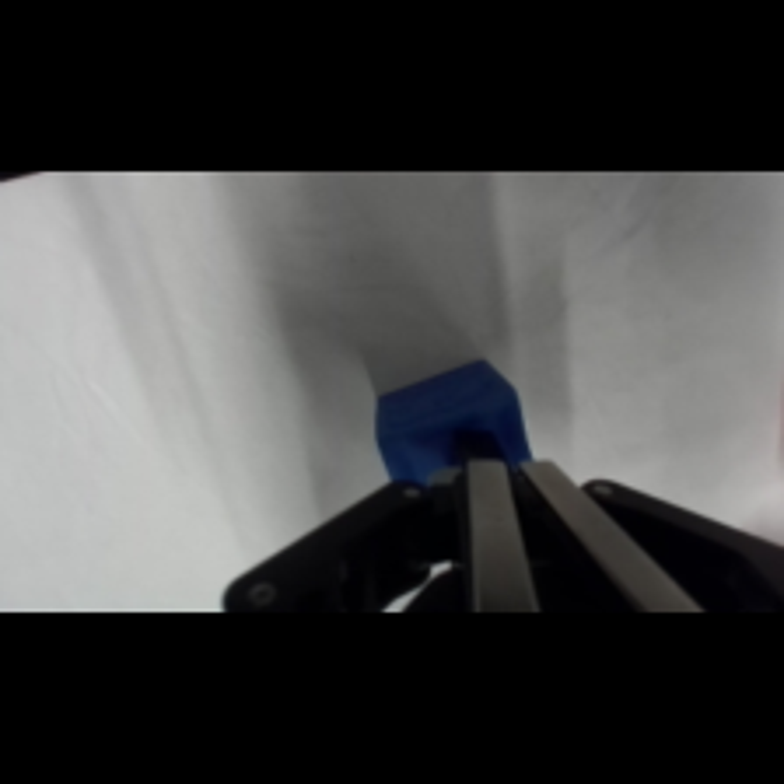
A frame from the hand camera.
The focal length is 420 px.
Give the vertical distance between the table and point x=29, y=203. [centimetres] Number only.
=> 0.0
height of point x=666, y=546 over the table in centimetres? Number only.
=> 11.5
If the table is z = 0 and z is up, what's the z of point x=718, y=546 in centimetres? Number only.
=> 12.2
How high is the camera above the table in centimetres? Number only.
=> 19.3
